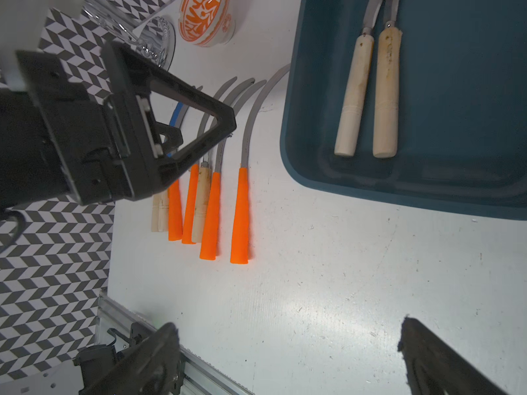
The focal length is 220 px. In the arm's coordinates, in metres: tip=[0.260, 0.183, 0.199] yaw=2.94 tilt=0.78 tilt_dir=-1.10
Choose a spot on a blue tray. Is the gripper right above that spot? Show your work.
Blue tray: pixel (484, 159)
Going straight down, the gripper lands at: (360, 267)
Offset right in the picture ~ 0.113 m
Offset up in the picture ~ 0.102 m
Picture right, in the arm's axes = (cos(yaw), sin(yaw)) = (cos(2.94), sin(2.94)) = (-0.980, 0.200)
Picture up, in the arm's axes = (-sin(yaw), cos(yaw)) = (-0.200, -0.980)
Move = offset right * picture right + offset up * picture up = 0.113 * (-0.980, 0.200) + 0.102 * (-0.200, -0.980) = (-0.131, -0.077) m
New position = tip + move = (0.260, 0.183) + (-0.131, -0.077) = (0.129, 0.106) m
Distance to move = sqrt((-0.131)**2 + (-0.077)**2) = 0.152 m
Lined up (within 0.02 m)? 0.152 >= 0.02, so no
